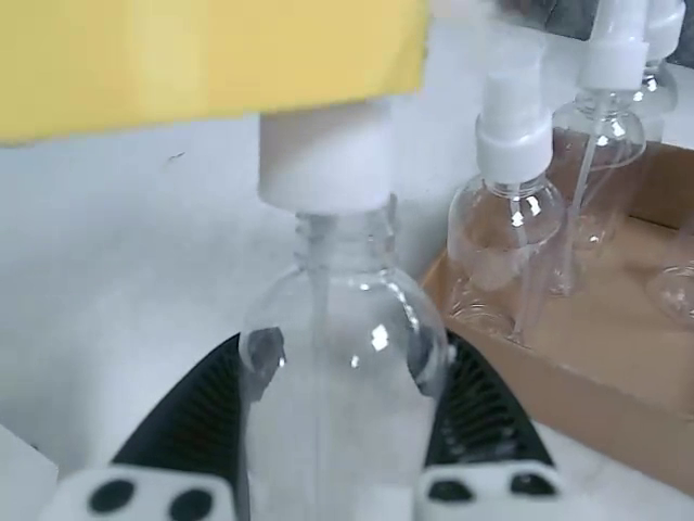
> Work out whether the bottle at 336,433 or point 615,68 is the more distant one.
point 615,68
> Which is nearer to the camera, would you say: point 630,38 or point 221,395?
point 221,395
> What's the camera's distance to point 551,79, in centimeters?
42.2 centimetres
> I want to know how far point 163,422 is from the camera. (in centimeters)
8.8 centimetres
